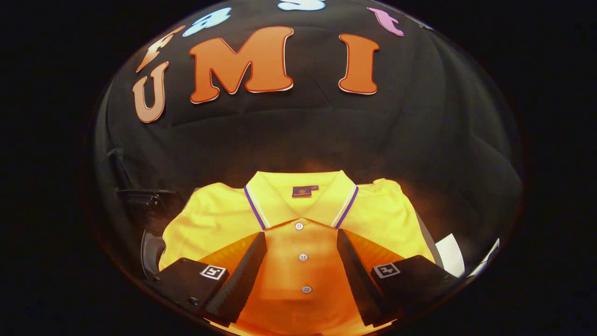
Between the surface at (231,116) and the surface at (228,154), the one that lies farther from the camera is the surface at (228,154).
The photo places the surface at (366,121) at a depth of 21.1 inches.
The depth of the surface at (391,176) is 29.9 inches.
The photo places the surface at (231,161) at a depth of 23.3 inches.
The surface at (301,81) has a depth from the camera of 16.5 inches.
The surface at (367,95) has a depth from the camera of 18.3 inches.
